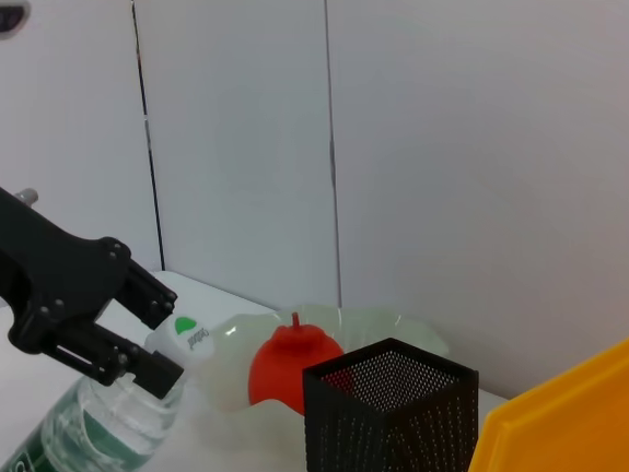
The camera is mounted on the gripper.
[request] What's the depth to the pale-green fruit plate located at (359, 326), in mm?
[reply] 633 mm.
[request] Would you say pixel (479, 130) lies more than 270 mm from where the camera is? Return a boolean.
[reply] True
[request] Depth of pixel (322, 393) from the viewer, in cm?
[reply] 36.4 cm.
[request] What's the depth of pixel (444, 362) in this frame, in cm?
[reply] 38.5 cm.
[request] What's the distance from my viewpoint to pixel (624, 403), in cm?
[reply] 35.2 cm.
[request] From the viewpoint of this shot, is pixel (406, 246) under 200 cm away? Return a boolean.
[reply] True
